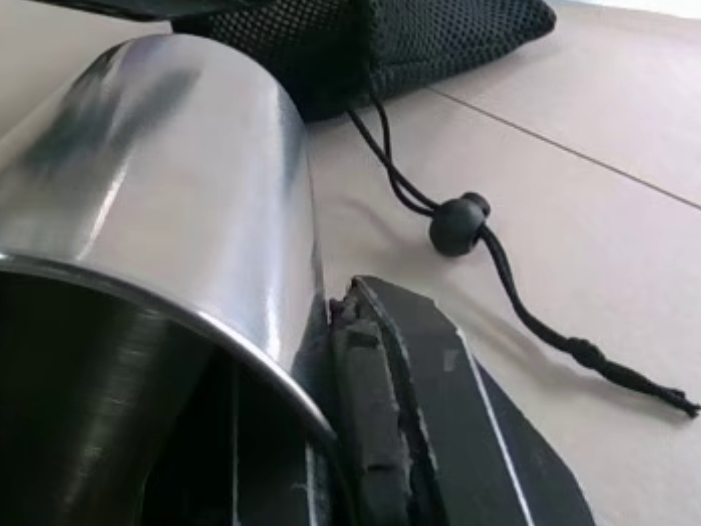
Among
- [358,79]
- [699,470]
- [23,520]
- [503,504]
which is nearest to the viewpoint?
[503,504]

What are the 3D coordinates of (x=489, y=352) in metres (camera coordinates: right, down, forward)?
(0.035, 0.023, 0.214)

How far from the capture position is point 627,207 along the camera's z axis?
26.9cm

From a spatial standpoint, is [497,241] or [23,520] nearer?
[23,520]

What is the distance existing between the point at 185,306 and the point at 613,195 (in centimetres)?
23.2

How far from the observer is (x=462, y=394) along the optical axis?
7.0 centimetres

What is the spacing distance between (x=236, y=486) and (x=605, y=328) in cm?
18.2

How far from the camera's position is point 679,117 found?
318mm

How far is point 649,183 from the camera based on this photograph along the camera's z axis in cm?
28.2

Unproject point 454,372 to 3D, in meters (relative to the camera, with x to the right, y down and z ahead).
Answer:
(0.009, 0.010, 0.073)

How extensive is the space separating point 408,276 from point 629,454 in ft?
0.23

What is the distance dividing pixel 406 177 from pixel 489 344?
73mm

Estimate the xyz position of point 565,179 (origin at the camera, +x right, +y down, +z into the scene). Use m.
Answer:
(0.071, -0.028, 0.276)

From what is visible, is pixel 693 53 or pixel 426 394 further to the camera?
pixel 693 53

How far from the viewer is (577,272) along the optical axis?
9.51 inches

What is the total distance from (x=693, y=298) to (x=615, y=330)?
0.03 m

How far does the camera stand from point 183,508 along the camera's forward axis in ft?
0.20

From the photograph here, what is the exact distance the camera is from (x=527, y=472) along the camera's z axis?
65 millimetres

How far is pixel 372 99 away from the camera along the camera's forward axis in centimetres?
27.9

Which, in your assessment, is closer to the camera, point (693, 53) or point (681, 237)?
point (681, 237)

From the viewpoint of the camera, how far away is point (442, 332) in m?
0.08

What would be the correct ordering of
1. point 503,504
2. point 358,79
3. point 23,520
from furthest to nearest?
point 358,79, point 23,520, point 503,504

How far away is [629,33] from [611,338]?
0.20 metres
